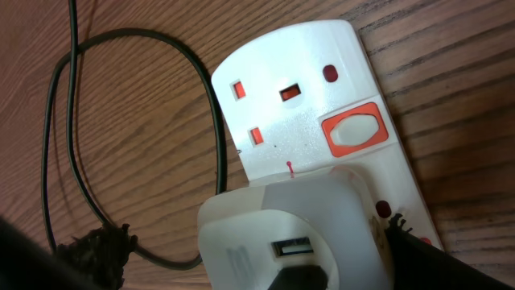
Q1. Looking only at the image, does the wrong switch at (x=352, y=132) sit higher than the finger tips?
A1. Yes.

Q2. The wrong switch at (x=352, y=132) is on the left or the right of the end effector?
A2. Right.

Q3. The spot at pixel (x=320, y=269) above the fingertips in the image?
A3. No.

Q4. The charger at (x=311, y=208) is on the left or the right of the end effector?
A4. Right.

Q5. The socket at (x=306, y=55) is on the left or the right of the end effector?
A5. Right.

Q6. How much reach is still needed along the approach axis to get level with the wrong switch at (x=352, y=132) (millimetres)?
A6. About 20 millimetres.

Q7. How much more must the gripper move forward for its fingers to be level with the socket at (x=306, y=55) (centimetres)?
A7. About 3.5 centimetres.

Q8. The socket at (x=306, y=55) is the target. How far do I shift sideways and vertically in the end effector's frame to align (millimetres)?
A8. 20 millimetres right, 60 millimetres up.

